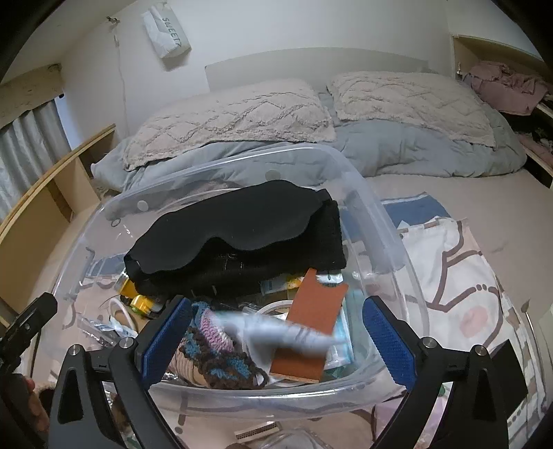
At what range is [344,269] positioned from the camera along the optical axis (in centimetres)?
22.1

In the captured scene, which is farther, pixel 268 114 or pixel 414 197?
pixel 268 114

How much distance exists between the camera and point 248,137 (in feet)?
1.725

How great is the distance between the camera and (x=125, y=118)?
2.486 ft

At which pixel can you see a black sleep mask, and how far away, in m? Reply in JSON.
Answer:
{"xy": [235, 217], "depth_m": 0.220}

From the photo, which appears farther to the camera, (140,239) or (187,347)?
(140,239)

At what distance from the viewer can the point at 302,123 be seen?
0.524 metres

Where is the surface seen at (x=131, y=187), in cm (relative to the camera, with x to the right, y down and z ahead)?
(-44.9, -15.2, 52.7)

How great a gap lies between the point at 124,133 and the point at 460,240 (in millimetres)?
1392

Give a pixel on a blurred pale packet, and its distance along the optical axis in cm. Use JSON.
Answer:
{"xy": [276, 337], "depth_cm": 16.1}

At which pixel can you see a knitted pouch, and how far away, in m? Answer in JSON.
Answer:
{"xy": [214, 359], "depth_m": 0.163}

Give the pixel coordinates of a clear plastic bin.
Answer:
(376, 214)

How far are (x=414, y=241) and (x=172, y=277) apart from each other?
38.2 centimetres

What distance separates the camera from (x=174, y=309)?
90mm

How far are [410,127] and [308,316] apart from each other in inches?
25.72

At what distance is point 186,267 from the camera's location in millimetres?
193

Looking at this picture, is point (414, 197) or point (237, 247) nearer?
point (237, 247)

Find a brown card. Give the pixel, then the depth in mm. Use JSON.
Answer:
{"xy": [316, 303], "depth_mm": 194}

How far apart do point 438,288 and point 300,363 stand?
10.78 inches

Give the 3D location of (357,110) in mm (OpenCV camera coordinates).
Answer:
(241, -385, 530)

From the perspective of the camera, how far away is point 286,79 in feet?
2.074

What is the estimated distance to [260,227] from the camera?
206 mm
